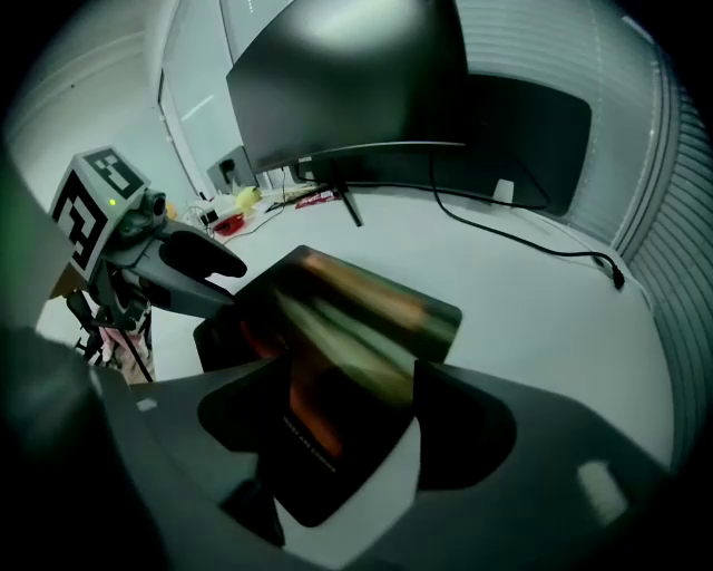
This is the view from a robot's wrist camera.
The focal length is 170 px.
Which of these two is further from the camera: the point at (x=438, y=225), the point at (x=352, y=212)? The point at (x=352, y=212)
Can you tell me whether the point at (x=431, y=270) or the point at (x=224, y=287) is closer to the camera? The point at (x=431, y=270)
What distance separates the point at (x=352, y=212) from the point at (x=224, y=287)? 0.252 m
For this image, determine the depth of the point at (x=492, y=162). 0.220 m
What's the range from the camera to the point at (x=309, y=175)? 0.487 m
How far from the camera would you say the point at (x=374, y=354) is? 0.125 m
